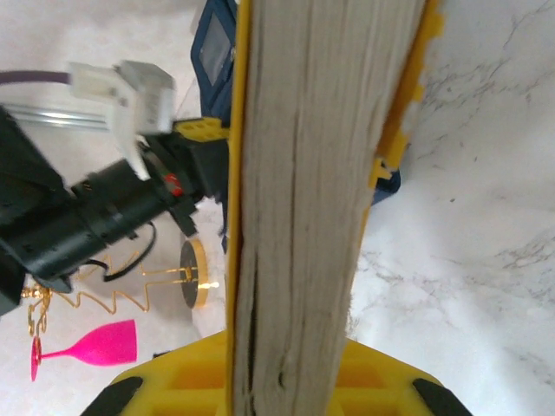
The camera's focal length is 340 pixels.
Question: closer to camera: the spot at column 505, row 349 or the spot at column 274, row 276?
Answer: The spot at column 274, row 276

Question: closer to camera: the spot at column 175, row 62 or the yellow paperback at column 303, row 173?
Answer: The yellow paperback at column 303, row 173

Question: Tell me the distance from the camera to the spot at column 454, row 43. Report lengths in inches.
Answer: 9.4 in

